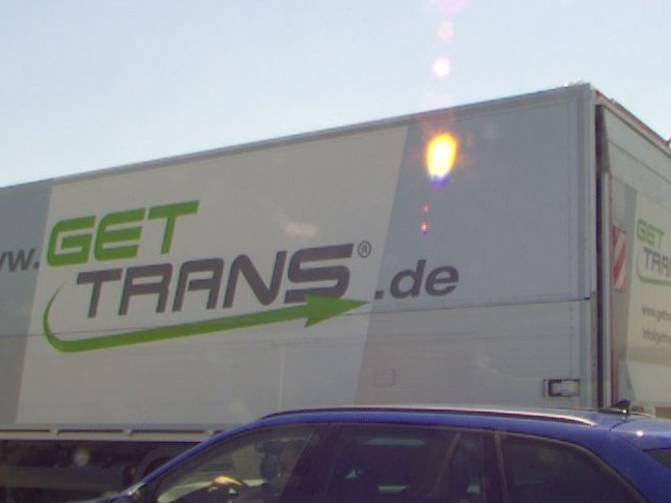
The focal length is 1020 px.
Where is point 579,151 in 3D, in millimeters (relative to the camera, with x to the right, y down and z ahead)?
(1660, -642, 6968)

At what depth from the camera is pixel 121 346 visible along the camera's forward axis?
9.69 metres

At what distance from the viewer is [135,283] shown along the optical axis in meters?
9.66

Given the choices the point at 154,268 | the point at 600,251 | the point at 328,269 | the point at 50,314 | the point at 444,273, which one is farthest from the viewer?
the point at 50,314

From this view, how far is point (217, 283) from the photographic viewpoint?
357 inches

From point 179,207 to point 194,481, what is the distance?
4.81 metres

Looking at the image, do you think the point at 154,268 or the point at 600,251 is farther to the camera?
the point at 154,268

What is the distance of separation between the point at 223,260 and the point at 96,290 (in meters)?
1.50

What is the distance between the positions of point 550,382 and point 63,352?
5.18 metres

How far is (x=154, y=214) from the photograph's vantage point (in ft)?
31.3

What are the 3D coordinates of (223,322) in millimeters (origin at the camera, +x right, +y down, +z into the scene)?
(-974, 604, 8933)

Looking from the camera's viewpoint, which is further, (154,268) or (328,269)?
(154,268)

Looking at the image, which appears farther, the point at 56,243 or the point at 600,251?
the point at 56,243

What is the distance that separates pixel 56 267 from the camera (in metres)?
10.3

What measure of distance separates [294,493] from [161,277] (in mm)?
4953

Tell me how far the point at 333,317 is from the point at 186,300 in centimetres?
159

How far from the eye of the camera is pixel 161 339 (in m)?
9.40

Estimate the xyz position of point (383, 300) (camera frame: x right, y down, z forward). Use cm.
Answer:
(38, 38, 806)

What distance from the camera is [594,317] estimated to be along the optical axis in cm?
701

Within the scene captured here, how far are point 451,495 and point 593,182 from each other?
3647mm

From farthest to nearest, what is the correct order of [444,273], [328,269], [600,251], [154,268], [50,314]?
[50,314] → [154,268] → [328,269] → [444,273] → [600,251]

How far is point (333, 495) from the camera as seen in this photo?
4437mm

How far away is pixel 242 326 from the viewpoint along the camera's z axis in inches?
349
